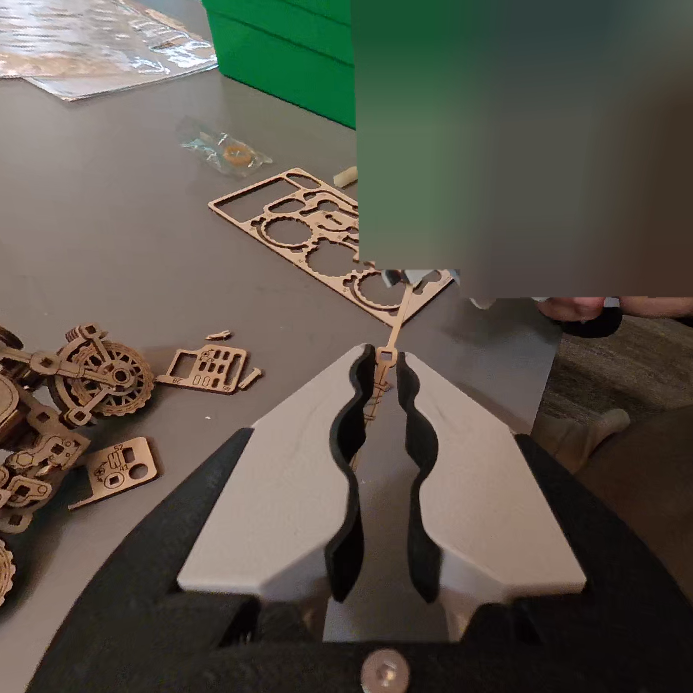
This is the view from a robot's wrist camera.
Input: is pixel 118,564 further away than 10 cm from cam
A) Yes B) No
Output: B) No
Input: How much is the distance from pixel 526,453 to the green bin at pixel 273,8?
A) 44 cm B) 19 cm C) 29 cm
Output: A) 44 cm
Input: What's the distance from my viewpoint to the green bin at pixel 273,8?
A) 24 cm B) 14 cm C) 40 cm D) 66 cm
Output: C) 40 cm
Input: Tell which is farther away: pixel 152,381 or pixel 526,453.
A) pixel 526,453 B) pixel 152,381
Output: B) pixel 152,381
